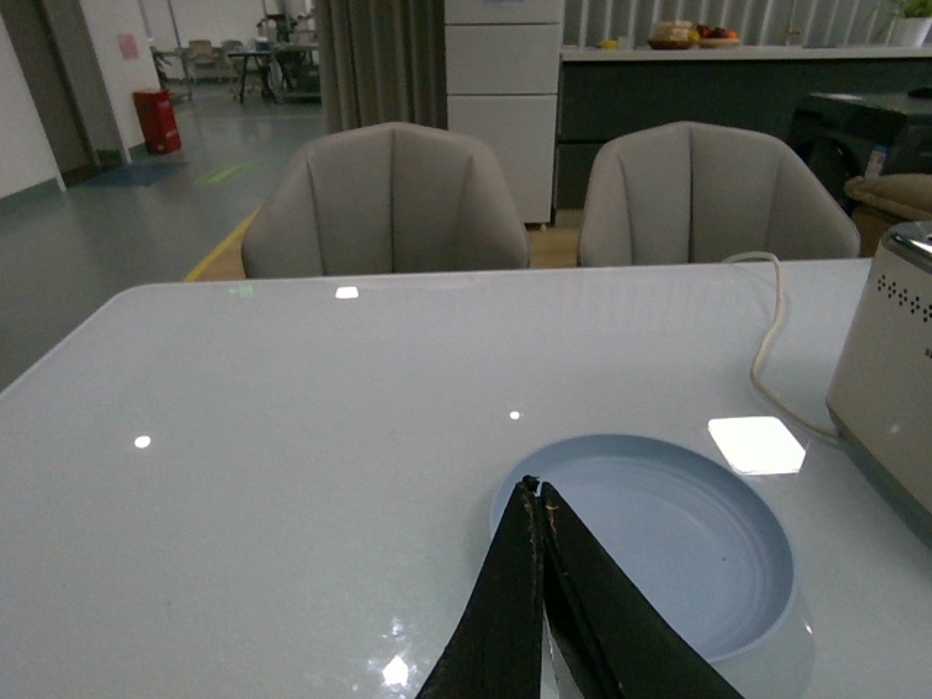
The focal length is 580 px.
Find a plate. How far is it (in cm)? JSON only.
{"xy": [685, 540], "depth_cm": 41.0}
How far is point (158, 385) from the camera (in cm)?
61.2
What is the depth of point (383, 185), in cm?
104.6
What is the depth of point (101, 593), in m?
0.38
